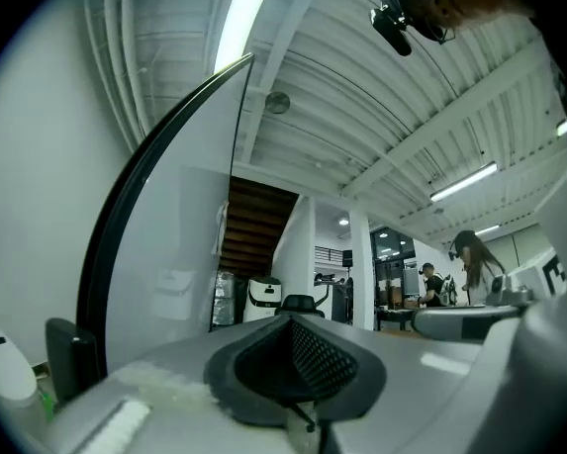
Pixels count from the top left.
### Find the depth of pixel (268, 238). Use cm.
The camera is 302.5 cm from pixel (268, 238).

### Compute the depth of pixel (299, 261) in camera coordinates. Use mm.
It's about 2166 mm away.

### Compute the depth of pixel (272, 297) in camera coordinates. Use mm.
Pixel (272, 297) sits about 2187 mm away.

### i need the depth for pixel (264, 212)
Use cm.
270.7 cm or so.

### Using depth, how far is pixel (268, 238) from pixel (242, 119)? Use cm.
The distance is about 214.1 cm.

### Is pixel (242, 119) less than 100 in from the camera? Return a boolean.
true

